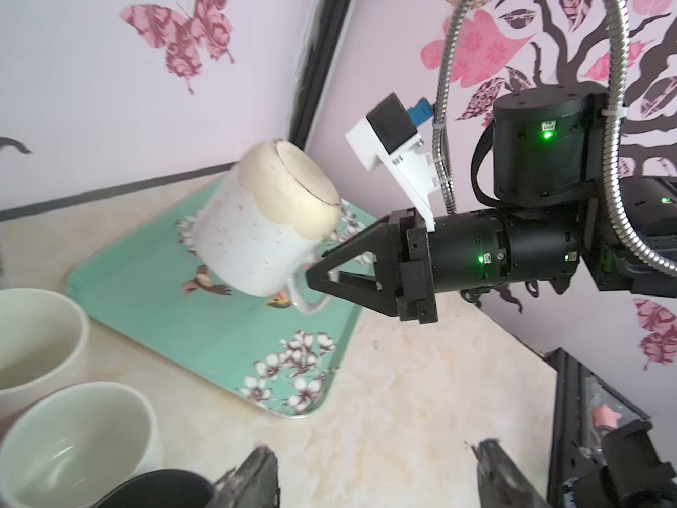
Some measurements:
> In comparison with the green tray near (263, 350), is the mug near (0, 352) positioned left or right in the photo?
Left
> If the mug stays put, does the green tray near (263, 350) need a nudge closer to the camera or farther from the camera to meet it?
Closer
